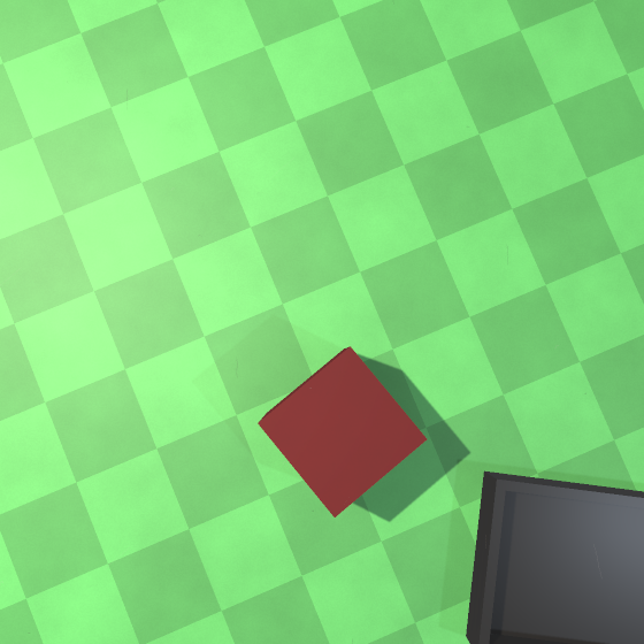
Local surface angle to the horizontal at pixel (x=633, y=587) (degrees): 0
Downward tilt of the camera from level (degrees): 86
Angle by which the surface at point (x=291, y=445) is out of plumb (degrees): 90
